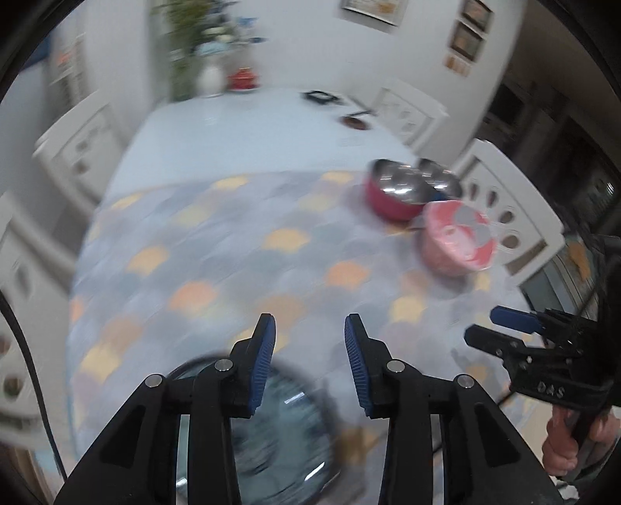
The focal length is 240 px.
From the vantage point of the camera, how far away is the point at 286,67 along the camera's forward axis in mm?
730

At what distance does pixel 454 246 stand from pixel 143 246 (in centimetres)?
49.9

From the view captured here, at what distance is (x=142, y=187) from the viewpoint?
345 mm

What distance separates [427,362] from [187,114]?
0.816 metres

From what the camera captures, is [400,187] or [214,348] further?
[400,187]

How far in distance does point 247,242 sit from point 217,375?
24.8 centimetres

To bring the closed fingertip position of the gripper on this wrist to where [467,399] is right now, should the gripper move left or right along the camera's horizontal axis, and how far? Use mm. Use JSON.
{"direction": "right", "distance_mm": 53}

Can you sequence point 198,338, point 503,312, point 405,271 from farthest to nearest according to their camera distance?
point 405,271 → point 198,338 → point 503,312

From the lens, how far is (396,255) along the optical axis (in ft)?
1.111

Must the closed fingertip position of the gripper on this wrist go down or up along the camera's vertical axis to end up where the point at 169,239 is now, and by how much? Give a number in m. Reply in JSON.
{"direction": "up", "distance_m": 0.061}

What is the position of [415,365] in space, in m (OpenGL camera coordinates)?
(0.130, -0.128, -0.243)

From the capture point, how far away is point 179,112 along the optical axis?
0.557m

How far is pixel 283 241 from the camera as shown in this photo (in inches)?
12.42

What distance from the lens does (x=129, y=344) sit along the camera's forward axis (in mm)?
196

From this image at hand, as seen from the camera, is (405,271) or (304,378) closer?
(304,378)

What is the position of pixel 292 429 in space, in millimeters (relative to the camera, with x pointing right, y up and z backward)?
(-14, -155, -174)

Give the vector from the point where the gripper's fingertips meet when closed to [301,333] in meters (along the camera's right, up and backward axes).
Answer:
(-0.006, -0.047, -0.118)

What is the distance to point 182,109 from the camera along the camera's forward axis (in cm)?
57.2

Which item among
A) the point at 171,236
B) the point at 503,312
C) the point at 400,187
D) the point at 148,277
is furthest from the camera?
the point at 400,187

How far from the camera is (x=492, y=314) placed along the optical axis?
18.2 cm

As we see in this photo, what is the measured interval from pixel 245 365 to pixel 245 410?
0.018 meters

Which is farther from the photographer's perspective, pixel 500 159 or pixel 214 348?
pixel 500 159

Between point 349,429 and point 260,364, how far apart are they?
17.9 centimetres

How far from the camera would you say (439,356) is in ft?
0.832

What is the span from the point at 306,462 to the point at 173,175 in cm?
47.3

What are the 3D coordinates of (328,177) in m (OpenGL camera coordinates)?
(0.038, 0.148, -0.416)

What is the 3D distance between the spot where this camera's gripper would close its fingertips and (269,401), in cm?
11.6
